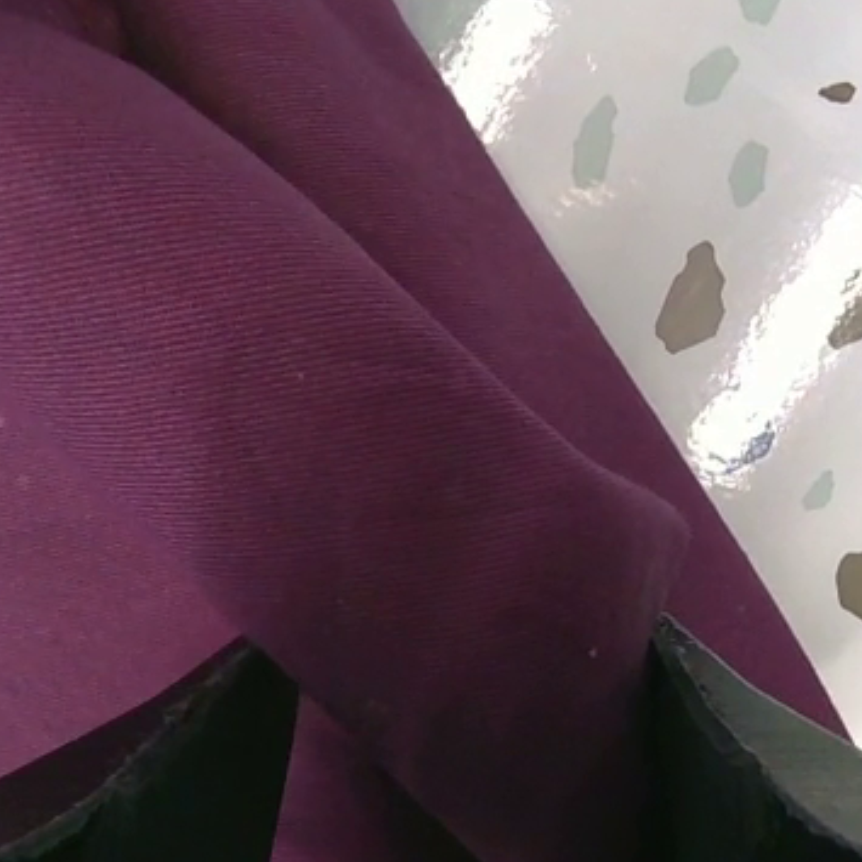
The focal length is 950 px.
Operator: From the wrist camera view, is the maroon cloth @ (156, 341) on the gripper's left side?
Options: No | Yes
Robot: Yes
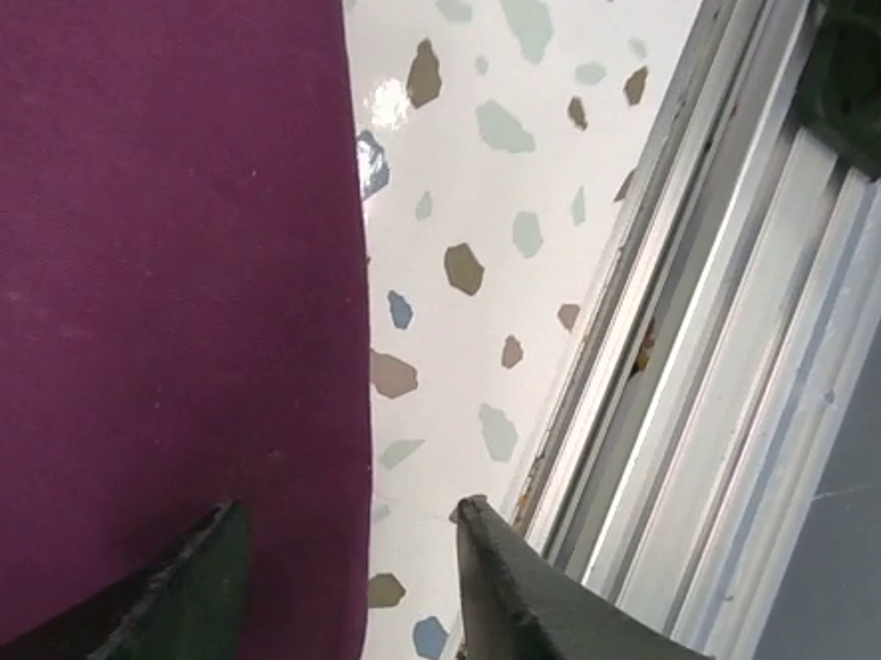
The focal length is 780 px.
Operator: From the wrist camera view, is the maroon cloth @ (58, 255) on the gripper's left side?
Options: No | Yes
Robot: Yes
